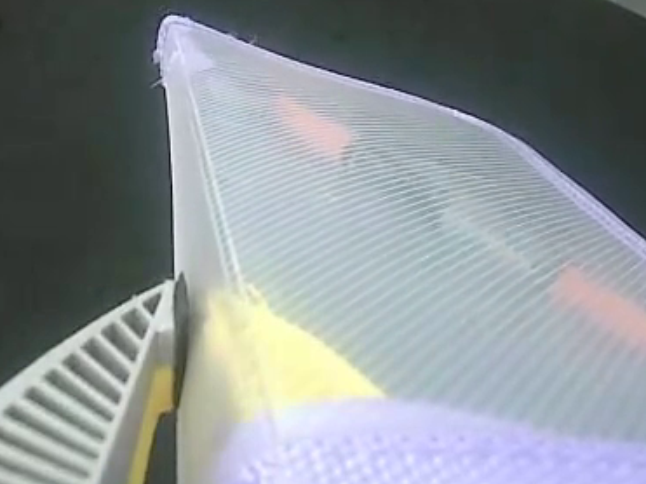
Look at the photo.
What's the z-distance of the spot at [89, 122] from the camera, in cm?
Around 33.9 cm.
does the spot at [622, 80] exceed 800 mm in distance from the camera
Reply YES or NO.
NO
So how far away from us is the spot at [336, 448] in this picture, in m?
That's 0.094 m.
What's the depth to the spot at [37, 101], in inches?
13.3 in, roughly.
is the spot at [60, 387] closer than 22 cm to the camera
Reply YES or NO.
YES
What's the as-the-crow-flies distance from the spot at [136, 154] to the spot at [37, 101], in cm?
It's about 5.1 cm.
